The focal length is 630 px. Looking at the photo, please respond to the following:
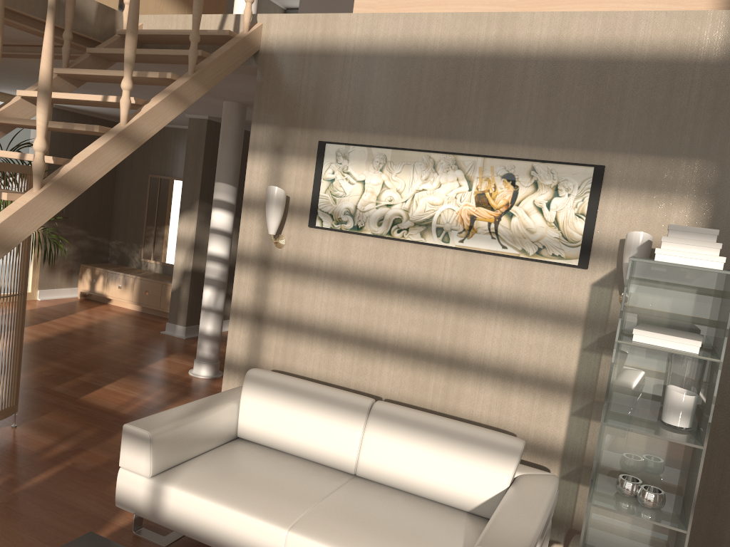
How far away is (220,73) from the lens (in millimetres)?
3443

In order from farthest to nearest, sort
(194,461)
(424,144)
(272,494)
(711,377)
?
(424,144)
(194,461)
(272,494)
(711,377)

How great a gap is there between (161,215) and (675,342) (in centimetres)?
722

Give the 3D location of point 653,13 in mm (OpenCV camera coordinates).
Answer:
(1298, -1169, 2845)

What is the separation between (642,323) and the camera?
2.65m

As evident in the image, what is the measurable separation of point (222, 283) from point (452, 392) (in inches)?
113

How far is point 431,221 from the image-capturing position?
10.8 ft

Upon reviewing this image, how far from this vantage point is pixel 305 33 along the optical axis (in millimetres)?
3590

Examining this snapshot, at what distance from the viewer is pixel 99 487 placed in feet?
11.0

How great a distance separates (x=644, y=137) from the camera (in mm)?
2880

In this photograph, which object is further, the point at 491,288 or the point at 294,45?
the point at 294,45

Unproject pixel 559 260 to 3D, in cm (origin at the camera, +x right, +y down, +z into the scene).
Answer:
(94, -6, 304)

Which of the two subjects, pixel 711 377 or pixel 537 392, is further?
pixel 537 392

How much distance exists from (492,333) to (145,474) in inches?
69.2

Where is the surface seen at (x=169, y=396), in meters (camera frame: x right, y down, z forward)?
(-1.53, 0.96, 4.95)

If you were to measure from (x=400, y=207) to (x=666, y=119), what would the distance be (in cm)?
133

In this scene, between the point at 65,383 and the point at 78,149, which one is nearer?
the point at 65,383

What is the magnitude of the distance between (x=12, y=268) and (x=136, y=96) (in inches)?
104

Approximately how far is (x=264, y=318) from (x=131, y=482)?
1267 mm

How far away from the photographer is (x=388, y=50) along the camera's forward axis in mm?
3383

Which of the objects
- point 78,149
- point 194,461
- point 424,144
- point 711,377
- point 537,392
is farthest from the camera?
point 78,149

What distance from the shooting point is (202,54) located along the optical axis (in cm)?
339

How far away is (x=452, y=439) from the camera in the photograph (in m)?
2.84
